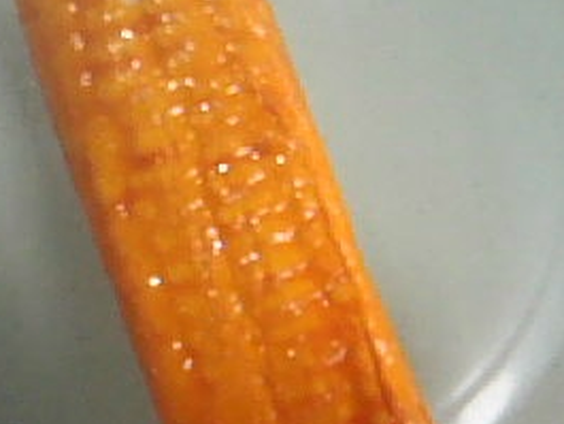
Question: Work out how far the spot at (207, 192) is from the camera's viewpoint.
(A) 66 mm (B) 142 mm (C) 31 mm (D) 305 mm
Answer: B

Question: camera to the spot at (422, 301) distance pls
(A) 179 mm (B) 116 mm (C) 276 mm
Answer: A

Question: Would you say the spot at (313, 11) is behind the spot at (107, 92), depth-wise, from the camera's view?
(A) Yes (B) No
Answer: A

Question: Estimate how far the spot at (422, 301) lies from the spot at (177, 256) in the physical scene.
(A) 55 mm (B) 228 mm (C) 142 mm (D) 88 mm
Answer: A

Question: Find the distance between the spot at (177, 256) and the camera.
(A) 768 mm (B) 141 mm (C) 248 mm (D) 437 mm
Answer: B

